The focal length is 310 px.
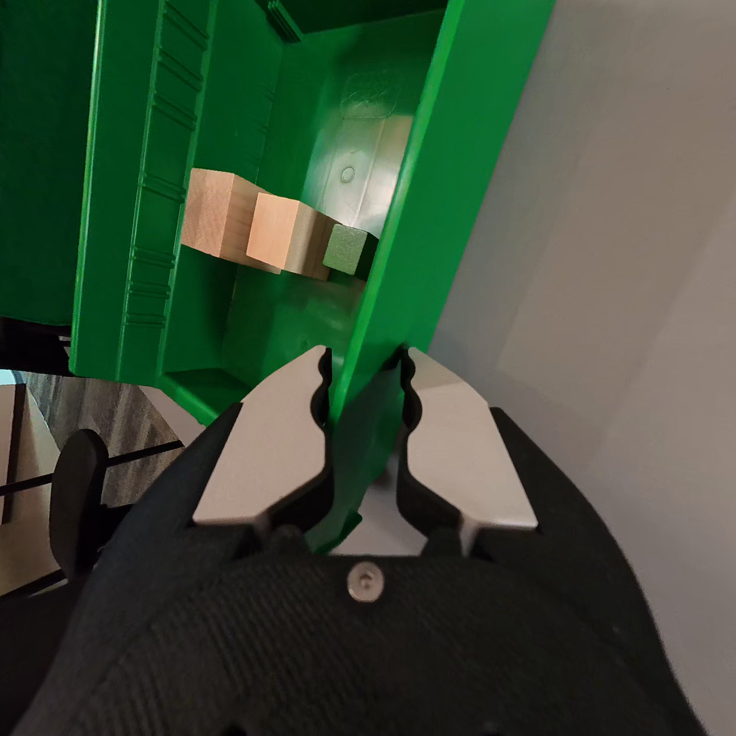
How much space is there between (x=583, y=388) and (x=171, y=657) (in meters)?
0.169

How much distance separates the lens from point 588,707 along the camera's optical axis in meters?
0.039

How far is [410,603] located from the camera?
0.048 m

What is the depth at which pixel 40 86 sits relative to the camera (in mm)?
275

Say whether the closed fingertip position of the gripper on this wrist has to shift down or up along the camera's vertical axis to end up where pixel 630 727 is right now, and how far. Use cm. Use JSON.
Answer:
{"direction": "down", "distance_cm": 5.1}

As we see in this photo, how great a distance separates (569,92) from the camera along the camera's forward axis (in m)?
0.145

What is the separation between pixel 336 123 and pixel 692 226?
0.194 meters

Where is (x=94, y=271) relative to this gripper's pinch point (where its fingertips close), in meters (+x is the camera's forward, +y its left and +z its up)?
(0.041, 0.165, 0.051)

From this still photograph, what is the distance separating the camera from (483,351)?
17.0 cm

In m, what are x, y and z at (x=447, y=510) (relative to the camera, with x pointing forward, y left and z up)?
(0.067, -0.017, -0.031)

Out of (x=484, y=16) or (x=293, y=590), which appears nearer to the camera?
(x=293, y=590)

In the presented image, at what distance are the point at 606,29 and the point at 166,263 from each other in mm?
267

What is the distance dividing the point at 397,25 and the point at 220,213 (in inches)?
5.71

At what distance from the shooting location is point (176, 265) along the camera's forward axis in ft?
0.710

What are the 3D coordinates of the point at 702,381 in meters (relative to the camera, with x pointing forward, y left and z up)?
(0.126, -0.137, -0.006)

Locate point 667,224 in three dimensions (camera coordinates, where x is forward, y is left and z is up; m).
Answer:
(0.130, -0.126, 0.060)

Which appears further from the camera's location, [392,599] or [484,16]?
[484,16]

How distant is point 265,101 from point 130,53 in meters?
0.079

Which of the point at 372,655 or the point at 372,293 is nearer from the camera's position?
the point at 372,655

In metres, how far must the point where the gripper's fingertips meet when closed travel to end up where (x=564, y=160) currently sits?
0.131

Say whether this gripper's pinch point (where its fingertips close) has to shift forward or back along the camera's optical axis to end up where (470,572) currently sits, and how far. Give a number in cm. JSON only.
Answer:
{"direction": "back", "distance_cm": 9.4}

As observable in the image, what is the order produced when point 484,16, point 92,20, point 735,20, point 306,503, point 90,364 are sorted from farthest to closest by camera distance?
point 92,20 > point 90,364 > point 735,20 > point 484,16 > point 306,503

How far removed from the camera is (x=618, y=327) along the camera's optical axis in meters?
0.140

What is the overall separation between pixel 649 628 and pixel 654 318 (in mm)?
131

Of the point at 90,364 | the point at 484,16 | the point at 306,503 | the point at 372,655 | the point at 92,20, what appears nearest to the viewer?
the point at 372,655

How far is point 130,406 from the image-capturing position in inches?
75.79

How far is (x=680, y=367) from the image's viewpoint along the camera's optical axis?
0.424 ft
